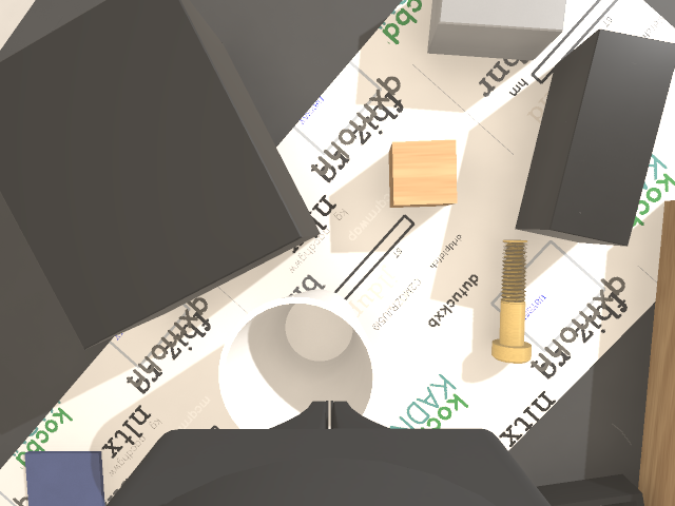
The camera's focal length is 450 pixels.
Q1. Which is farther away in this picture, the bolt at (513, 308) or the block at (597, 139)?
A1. The bolt.

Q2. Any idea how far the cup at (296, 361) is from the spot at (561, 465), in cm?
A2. 20.1 centimeters.

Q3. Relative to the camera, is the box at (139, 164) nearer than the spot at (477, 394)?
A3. Yes.

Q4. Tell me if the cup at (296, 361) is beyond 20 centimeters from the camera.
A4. Yes.

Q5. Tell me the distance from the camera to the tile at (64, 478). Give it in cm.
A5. 33.2 centimeters.

